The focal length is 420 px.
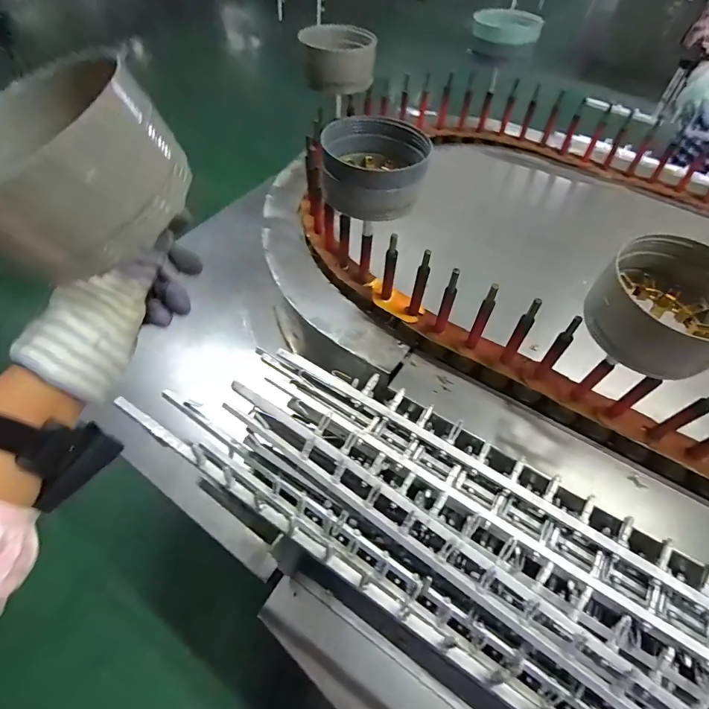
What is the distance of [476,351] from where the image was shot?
613mm

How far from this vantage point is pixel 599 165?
0.964 metres

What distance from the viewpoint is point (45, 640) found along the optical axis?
97.7 cm

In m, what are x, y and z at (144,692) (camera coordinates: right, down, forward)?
(-0.523, 0.841, 1.039)

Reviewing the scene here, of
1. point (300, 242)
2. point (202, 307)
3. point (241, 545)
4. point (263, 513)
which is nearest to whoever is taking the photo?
point (263, 513)

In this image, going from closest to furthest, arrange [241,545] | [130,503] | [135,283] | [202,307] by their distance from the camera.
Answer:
1. [135,283]
2. [241,545]
3. [202,307]
4. [130,503]

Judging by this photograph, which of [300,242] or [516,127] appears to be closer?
[300,242]

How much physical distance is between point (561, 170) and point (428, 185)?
0.327 m

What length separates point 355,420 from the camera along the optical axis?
0.626 metres

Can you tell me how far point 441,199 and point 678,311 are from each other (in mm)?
806

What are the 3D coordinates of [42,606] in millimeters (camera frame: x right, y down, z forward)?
(-736, 594, 985)

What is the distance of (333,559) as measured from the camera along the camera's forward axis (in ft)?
1.467

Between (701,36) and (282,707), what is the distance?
2048 mm

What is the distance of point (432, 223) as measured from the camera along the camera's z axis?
119.3 centimetres

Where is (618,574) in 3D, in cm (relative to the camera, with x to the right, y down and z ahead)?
(32.8, 27.4, 51.9)

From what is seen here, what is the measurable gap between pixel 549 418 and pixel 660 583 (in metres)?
0.232

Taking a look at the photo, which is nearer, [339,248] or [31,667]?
[339,248]

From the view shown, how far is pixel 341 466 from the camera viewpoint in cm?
56.4

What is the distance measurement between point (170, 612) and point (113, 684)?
0.179 m

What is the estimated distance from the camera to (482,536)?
0.559 metres

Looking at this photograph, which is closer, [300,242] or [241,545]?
[241,545]

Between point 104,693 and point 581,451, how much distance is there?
1.222 metres

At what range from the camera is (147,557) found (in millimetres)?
1143
